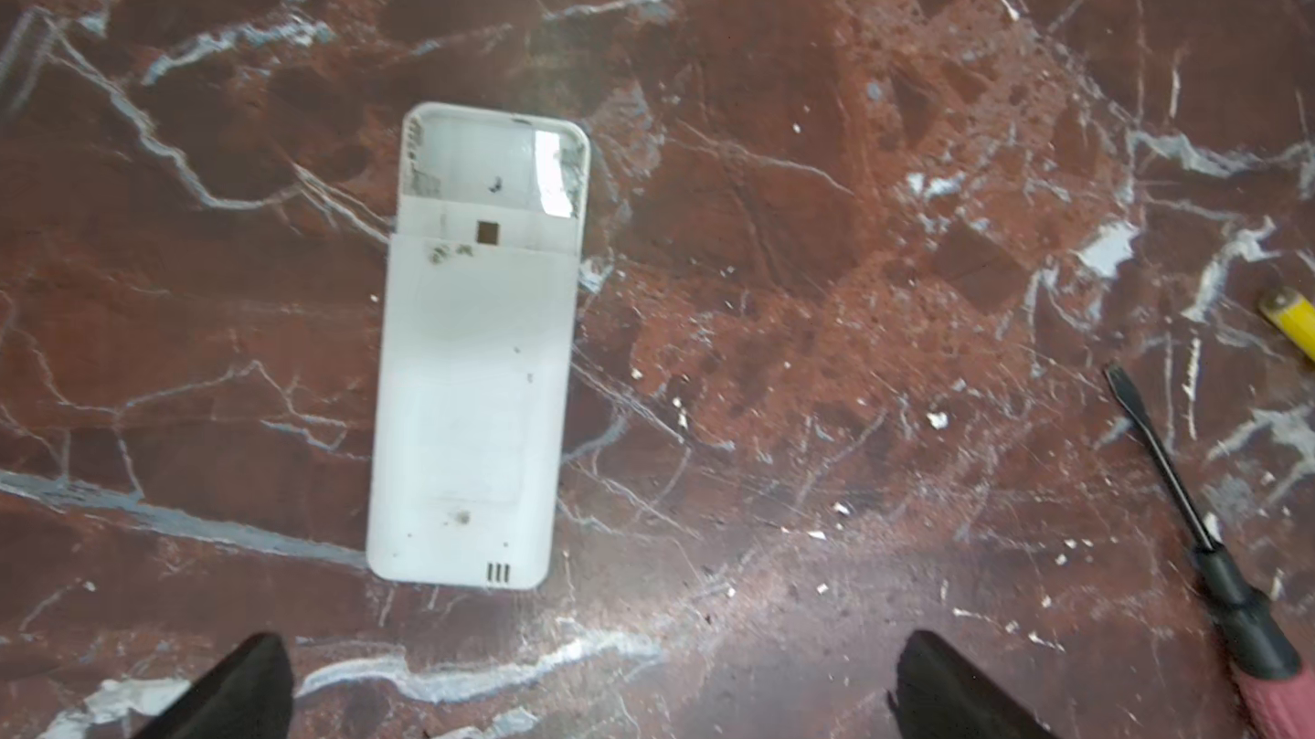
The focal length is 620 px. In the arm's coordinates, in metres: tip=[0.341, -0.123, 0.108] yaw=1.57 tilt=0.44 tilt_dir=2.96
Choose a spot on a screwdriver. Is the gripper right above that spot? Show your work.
Screwdriver: pixel (1306, 734)
Spot straight below the gripper: (562, 492)
Gap right in the image ≈ 0.245 m
Gap up in the image ≈ -0.081 m
Image right, in the arm's axes = (cos(yaw), sin(yaw)) = (cos(1.57), sin(1.57)) = (0.001, 1.000)
Image up, in the arm's axes = (-sin(yaw), cos(yaw)) = (-1.000, 0.001)
Move = gap right * image right + gap up * image up = 0.245 * (0.001, 1.000) + (-0.081) * (-1.000, 0.001) = (0.081, 0.245) m
New position = tip + move = (0.341, -0.123) + (0.081, 0.245) = (0.422, 0.122) m
Distance to move = sqrt(0.081^2 + 0.245^2) = 0.258 m
Lined up (within 0.02 m)? 0.258 >= 0.02, so no
